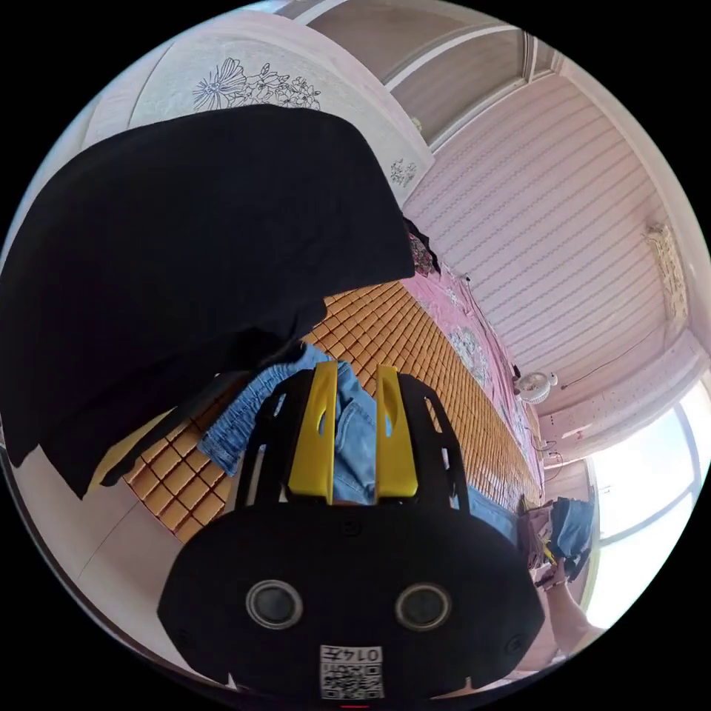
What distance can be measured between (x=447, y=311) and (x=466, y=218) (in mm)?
1196

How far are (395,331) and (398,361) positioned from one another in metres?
0.11

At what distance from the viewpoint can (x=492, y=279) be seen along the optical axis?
5.296ft

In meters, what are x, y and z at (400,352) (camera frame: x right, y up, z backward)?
(0.116, 0.030, -0.571)

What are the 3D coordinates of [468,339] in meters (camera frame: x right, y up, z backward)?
(0.599, 0.128, -1.042)

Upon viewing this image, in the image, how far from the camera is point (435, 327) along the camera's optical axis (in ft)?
2.64

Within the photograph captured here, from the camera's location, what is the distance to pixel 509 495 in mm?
643

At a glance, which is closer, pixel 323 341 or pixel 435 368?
pixel 323 341

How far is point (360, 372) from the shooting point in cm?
44.7

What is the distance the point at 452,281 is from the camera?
144.8cm

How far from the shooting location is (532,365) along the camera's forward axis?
1.76 metres

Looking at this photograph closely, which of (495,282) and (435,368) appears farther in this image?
(495,282)

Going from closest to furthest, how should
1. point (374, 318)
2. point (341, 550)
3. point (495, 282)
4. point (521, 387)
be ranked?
point (341, 550), point (374, 318), point (521, 387), point (495, 282)

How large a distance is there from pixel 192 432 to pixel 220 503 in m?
0.10

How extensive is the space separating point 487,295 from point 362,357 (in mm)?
1848

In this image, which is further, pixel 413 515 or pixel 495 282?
pixel 495 282

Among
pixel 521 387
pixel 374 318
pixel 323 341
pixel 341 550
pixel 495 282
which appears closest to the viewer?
pixel 341 550

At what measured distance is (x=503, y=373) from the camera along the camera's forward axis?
122.3 centimetres

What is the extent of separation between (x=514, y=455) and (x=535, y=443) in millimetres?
685

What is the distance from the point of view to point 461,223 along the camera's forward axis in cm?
149.2

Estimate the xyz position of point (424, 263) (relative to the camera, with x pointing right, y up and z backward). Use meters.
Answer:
(0.368, 0.554, -1.050)

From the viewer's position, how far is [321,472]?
6.5cm

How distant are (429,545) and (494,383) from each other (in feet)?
4.00
